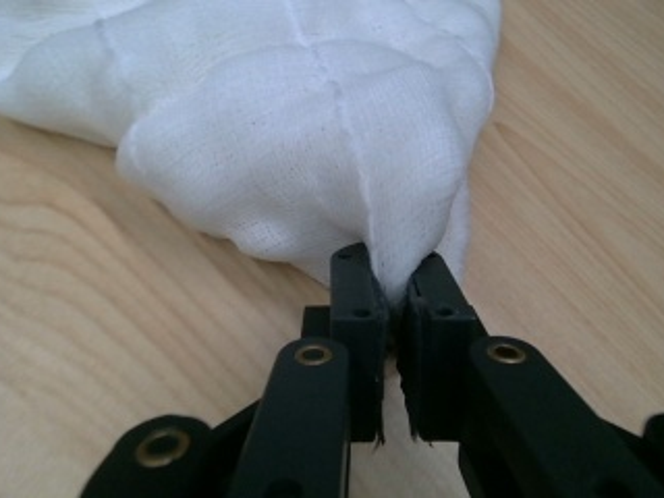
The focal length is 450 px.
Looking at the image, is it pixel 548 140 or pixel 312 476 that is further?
pixel 548 140

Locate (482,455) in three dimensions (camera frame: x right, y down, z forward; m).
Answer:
(0.023, 0.031, 0.067)

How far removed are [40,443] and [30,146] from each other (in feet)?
0.263

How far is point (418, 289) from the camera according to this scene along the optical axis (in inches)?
3.24

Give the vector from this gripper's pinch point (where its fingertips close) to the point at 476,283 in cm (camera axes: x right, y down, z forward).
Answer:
(2.9, 0.3, 1.7)

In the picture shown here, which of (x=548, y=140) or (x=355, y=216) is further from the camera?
(x=548, y=140)

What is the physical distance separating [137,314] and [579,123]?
0.539 feet

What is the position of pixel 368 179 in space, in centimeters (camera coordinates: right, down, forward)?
(0.7, -1.3, 8.5)

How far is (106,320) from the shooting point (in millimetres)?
110

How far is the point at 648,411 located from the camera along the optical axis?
119 mm

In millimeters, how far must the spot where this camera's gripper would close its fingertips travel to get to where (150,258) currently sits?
60

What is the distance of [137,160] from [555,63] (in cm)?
16.9

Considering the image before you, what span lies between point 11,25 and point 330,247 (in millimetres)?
90

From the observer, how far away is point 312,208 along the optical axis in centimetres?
9.0

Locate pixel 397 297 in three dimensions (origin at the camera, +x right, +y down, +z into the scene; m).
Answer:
(0.013, 0.010, 0.088)

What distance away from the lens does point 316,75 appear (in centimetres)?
8.9

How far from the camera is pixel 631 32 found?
20.0cm

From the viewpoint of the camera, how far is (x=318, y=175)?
0.283ft

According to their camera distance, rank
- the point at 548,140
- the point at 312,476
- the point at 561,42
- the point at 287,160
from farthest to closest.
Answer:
the point at 561,42 → the point at 548,140 → the point at 287,160 → the point at 312,476

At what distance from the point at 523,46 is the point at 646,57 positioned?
2.37 inches

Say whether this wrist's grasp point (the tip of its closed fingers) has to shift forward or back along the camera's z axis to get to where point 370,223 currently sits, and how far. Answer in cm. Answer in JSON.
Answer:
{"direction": "back", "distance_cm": 2.5}

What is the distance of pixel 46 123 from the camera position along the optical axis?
126 mm

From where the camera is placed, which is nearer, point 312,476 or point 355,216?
point 312,476

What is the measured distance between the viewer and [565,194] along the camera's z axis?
0.150 metres

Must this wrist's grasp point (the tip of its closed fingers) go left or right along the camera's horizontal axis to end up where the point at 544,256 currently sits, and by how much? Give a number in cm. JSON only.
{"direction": "right", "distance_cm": 5.3}

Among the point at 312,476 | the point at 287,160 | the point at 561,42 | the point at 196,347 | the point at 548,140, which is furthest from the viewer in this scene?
the point at 561,42

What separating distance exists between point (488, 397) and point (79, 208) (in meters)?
0.112
